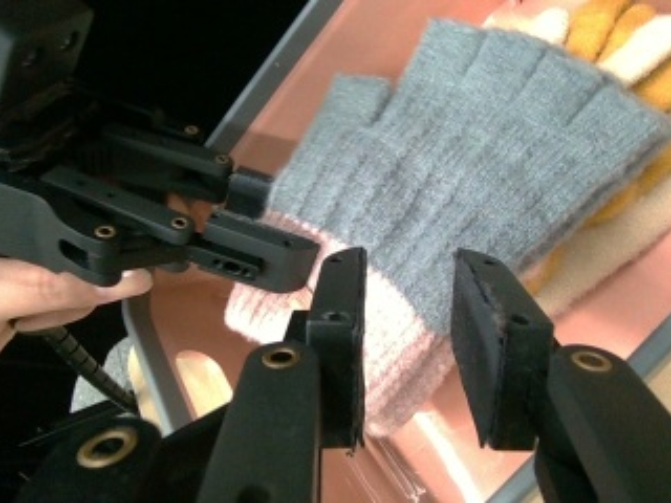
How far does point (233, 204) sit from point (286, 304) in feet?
0.159

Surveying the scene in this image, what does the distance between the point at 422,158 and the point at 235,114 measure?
0.329 feet

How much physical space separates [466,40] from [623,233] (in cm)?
9.7

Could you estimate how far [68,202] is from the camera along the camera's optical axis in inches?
5.72

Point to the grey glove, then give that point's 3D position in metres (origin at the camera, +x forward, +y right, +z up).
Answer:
(487,147), at (0.157, 0.054, 0.036)

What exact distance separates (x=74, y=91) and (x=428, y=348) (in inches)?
6.52

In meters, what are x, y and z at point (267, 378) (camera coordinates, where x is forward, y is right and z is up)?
(0.063, -0.009, -0.017)

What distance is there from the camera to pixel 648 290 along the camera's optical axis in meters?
0.166

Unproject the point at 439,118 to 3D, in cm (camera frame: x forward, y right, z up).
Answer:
(17.1, 4.0, 5.1)

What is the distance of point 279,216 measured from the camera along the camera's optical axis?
7.07 inches

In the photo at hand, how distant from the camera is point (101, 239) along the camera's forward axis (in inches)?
5.48

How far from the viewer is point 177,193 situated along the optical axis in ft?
0.635

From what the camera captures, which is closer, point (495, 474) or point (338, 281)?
point (338, 281)

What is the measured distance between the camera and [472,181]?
153mm

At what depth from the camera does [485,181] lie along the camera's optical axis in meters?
0.151

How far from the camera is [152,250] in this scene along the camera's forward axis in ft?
0.496

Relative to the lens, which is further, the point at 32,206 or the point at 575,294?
the point at 575,294

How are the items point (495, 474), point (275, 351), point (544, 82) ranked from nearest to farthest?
1. point (275, 351)
2. point (544, 82)
3. point (495, 474)
